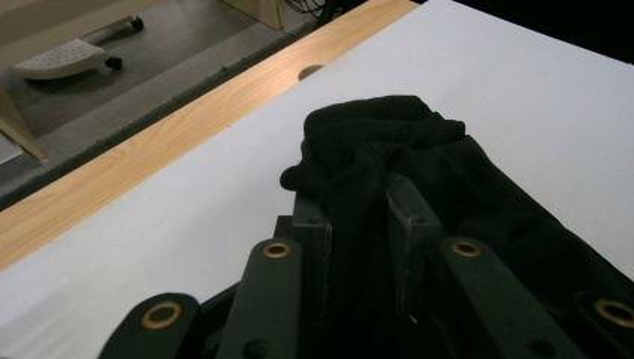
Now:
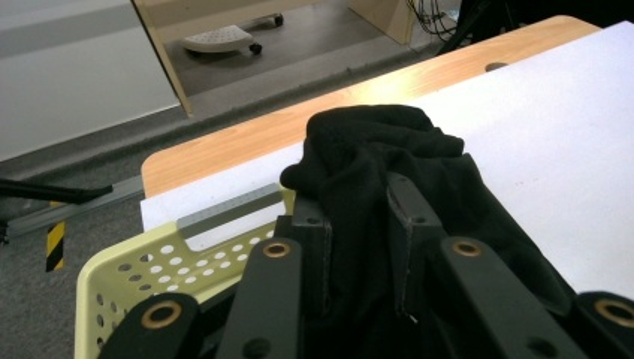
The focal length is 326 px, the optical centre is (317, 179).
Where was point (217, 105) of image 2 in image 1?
[77, 141]
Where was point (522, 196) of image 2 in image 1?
hidden
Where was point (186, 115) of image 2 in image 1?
[37, 163]
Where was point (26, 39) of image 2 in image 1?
out of view
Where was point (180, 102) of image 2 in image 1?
[23, 149]
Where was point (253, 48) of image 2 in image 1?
[110, 63]
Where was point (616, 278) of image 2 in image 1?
out of view
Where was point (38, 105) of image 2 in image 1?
out of view
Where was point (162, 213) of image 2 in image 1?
out of view
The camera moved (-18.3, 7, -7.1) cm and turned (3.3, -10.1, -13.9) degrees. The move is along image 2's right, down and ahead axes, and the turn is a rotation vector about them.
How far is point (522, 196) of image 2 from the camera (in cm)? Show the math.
Match in image 1: hidden, so can't triangulate
Depth by eye ≈ 33.1 cm
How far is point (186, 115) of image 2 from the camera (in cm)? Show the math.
Match in image 1: (37, 163)
Lens distortion: small
Corrected for the turn = (37, 163) rotated by (-3.3, 10.1, 13.9) degrees = (133, 130)
Disparity in x = 133 - 186 = -53 px
Pixels from centre = 133 - 317 = -184 px
Depth = (focal length * move right - pixels from centre * move ahead) / disparity = (326 * (-18.3) - (-184) * (-7.1)) / (-53) = (-5965.8 - 1306.4) / (-53) = -7272.2 / (-53) = 137.2 cm
